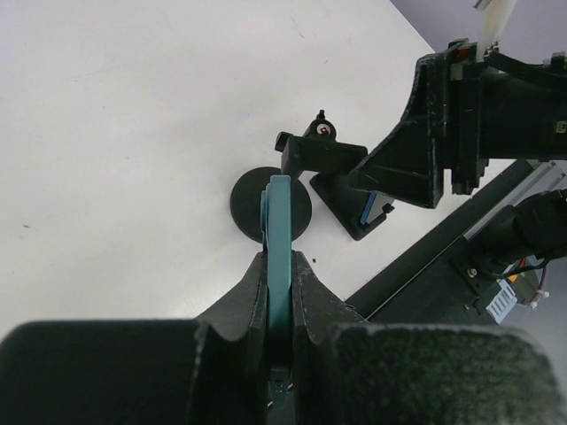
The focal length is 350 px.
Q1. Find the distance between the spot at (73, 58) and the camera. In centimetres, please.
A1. roughly 46.8 cm

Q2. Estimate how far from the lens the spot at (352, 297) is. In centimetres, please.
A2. roughly 46.3 cm

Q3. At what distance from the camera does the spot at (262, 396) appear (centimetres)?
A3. roughly 7.7 cm

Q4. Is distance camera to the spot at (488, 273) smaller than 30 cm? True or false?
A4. false

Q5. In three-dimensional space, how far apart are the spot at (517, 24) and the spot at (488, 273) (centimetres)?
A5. roughly 49.3 cm

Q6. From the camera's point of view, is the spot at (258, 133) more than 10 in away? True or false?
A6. true

